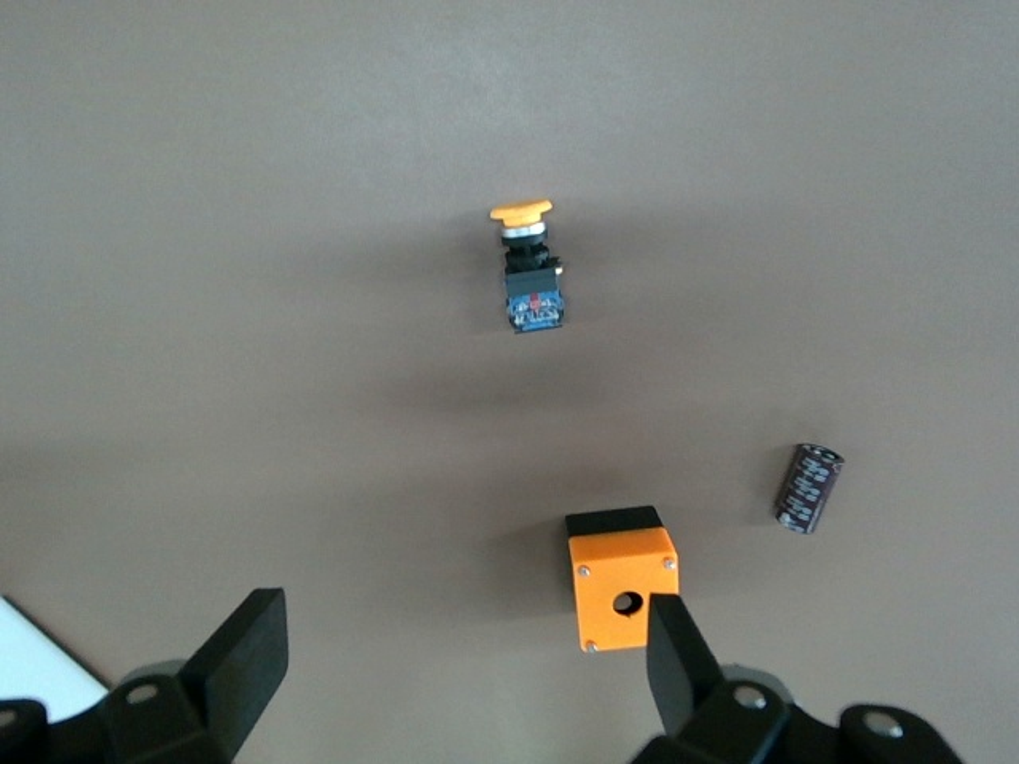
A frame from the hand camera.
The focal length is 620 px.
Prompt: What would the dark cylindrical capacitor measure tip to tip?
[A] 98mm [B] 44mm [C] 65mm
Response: C

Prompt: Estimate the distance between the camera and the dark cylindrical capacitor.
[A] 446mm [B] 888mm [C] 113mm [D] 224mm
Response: A

